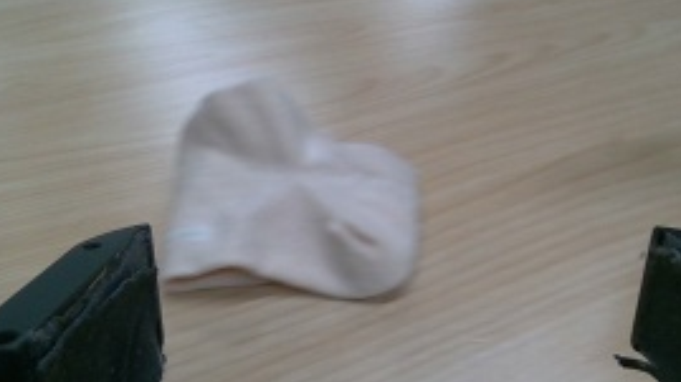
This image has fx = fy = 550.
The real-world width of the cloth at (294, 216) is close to 3.7 in.
